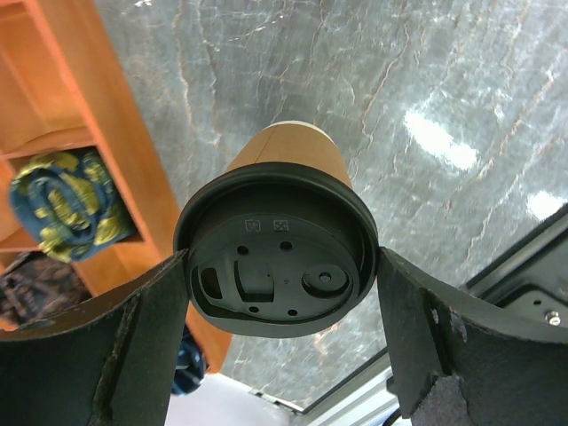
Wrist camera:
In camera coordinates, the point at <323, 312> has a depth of 14.5 centimetres.
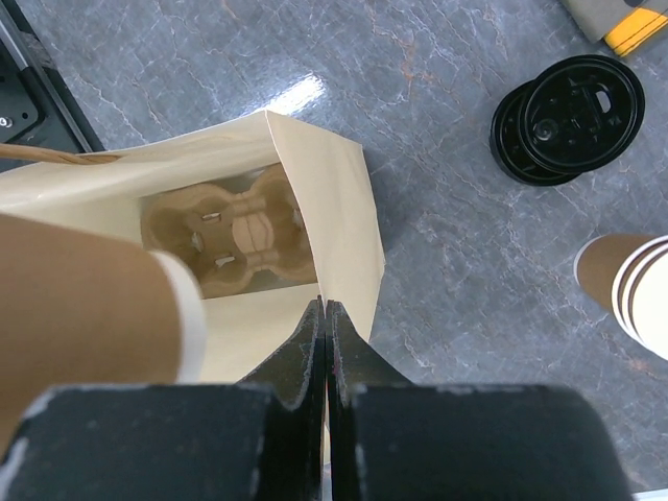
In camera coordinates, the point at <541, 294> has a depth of 39.7 centimetres.
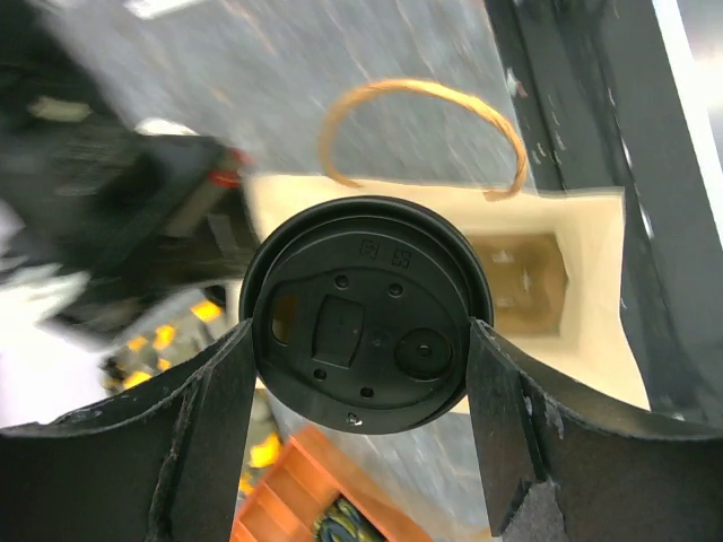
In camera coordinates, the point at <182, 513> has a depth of 8.0 centimetres.
